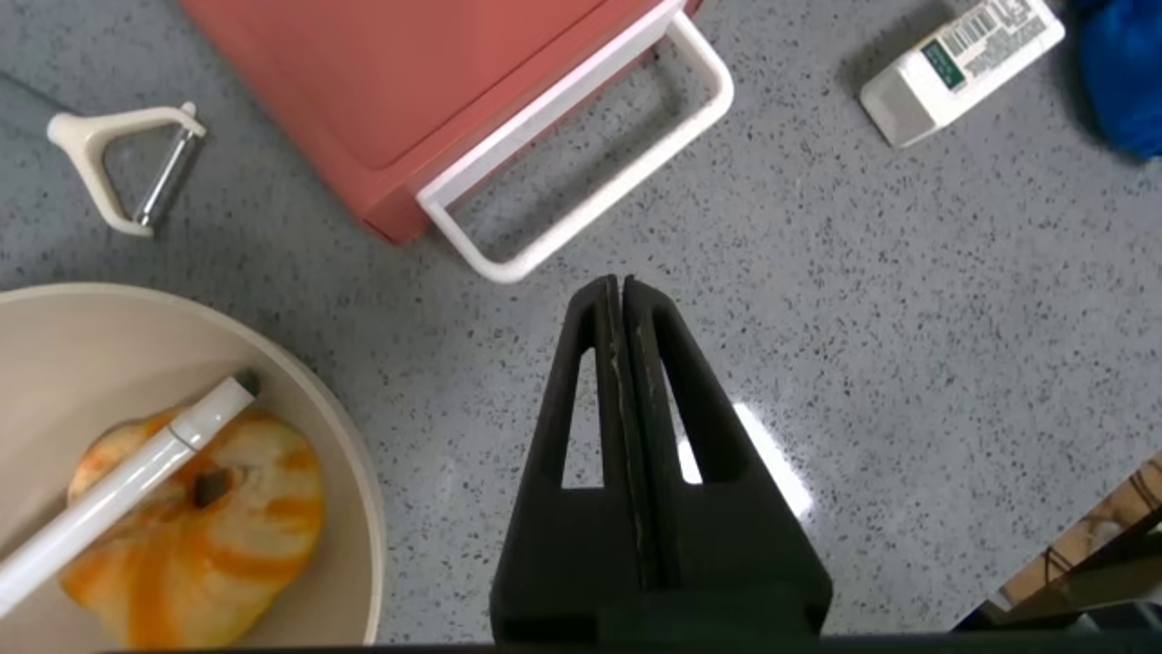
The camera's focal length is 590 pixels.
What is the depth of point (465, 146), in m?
0.236
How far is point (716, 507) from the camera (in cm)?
7.5
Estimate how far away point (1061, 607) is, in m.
0.385
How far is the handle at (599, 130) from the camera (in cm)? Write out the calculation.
Real size ≈ 14.7 cm
Edges: (457, 245), (709, 43)
Apparent size = √((709 − 457)² + (245 − 43)²) = 323 px
Distance from the camera = focal length × real size / apparent size = 590 × 14.7 / 323 = 26.9 cm
